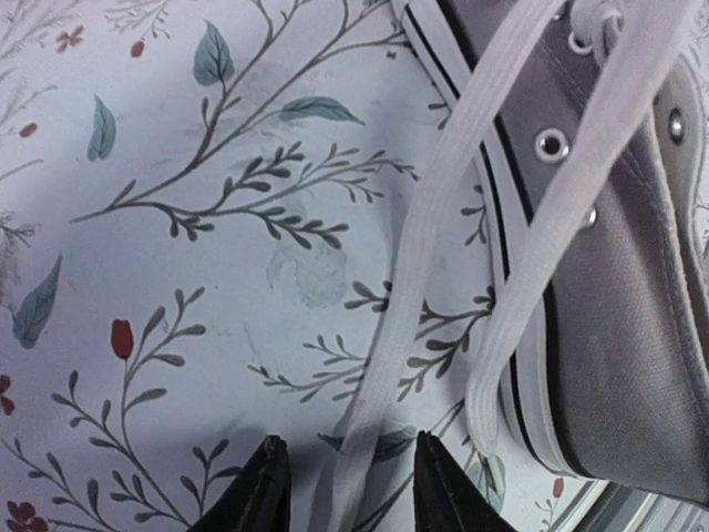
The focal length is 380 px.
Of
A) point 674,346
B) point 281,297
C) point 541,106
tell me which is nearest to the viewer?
point 674,346

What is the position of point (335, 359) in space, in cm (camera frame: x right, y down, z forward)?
(-0.5, 2.7, 10.3)

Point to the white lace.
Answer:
[420,232]

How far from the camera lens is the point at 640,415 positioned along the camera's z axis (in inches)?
2.49

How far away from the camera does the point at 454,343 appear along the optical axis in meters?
0.110

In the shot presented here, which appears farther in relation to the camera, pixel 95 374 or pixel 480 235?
pixel 480 235

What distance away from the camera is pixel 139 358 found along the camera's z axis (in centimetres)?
9.2

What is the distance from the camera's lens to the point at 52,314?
0.290 ft

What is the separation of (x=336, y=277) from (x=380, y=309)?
0.016m

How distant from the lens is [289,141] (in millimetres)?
111

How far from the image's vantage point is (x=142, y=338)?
9.3cm

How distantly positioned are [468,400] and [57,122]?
0.530 feet

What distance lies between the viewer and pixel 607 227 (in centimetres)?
7.2

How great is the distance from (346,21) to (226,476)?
15.8 centimetres

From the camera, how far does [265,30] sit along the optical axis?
0.117 m

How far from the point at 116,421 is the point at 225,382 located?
0.036 m

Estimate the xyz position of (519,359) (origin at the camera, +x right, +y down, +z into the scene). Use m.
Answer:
(0.047, 0.027, 0.096)
